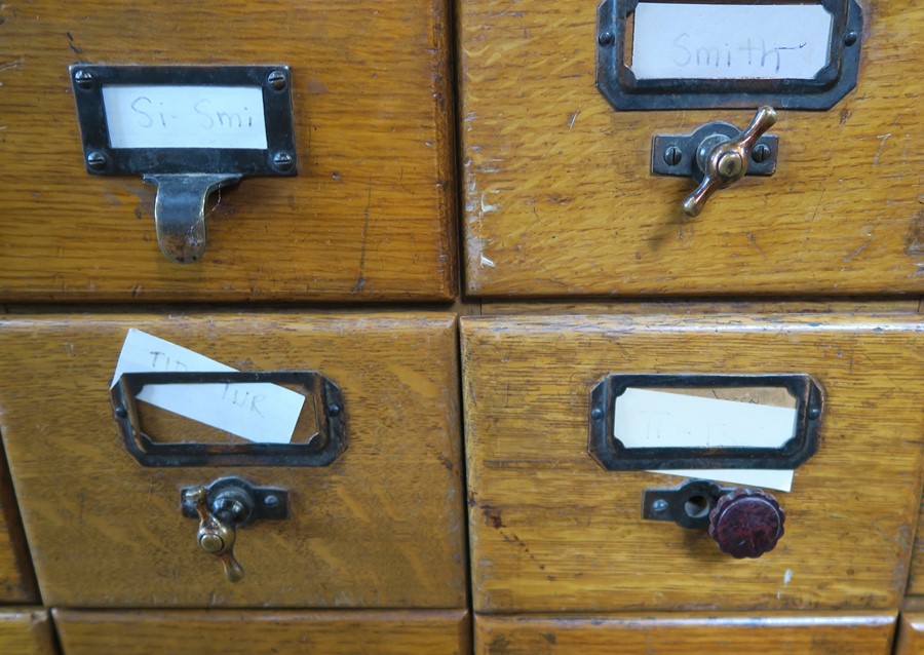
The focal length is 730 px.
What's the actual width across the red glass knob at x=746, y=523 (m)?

0.025 meters

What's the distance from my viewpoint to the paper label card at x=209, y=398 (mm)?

266 millimeters

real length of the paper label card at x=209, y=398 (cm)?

6.9 centimeters

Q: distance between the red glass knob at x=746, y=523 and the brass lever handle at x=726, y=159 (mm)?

130 millimeters

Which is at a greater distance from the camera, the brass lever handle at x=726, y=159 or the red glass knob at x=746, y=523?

the red glass knob

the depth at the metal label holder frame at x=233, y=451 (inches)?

10.7 inches

